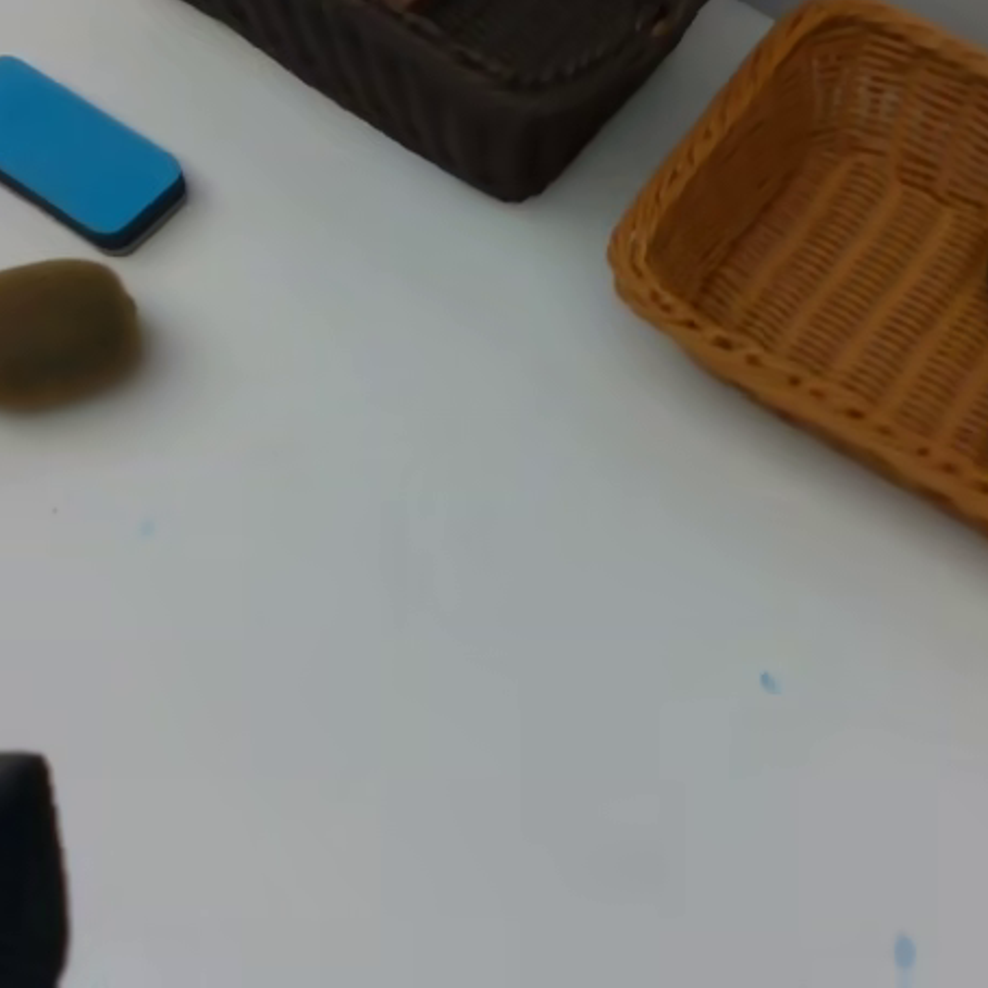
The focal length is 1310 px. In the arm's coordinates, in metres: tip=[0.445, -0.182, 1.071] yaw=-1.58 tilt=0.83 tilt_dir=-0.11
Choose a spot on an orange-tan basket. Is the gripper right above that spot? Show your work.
Orange-tan basket: pixel (804, 379)
Going straight down, the gripper lands: below the image
Gap right in the image ~ 0.131 m
Gap up in the image ~ 0.211 m
Image right, in the arm's axes = (cos(yaw), sin(yaw)) = (cos(-1.58), sin(-1.58)) = (-0.009, -1.000)
Image up, in the arm's axes = (-sin(yaw), cos(yaw)) = (1.000, -0.009)
Move = gap right * image right + gap up * image up = 0.131 * (-0.009, -1.000) + 0.211 * (1.000, -0.009) = (0.210, -0.133) m
Goal = tip + move = (0.445, -0.182) + (0.210, -0.133) = (0.655, -0.315) m
Length of the move = sqrt(0.210**2 + (-0.133)**2) = 0.249 m
Lined up (within 0.02 m)? 0.249 >= 0.02, so no
